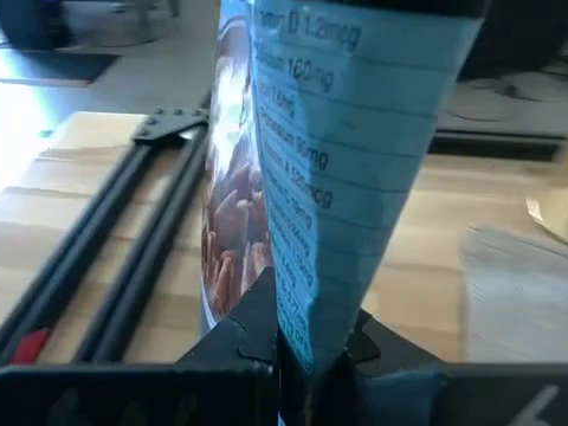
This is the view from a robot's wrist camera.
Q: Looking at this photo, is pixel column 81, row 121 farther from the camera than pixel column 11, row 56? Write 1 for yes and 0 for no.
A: 0
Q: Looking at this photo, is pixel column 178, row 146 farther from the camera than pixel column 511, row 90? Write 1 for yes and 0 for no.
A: 0
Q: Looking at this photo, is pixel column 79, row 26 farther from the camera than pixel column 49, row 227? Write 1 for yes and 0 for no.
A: 1
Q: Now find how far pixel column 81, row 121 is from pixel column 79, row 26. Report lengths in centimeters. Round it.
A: 342
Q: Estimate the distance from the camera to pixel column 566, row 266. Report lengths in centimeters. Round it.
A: 28
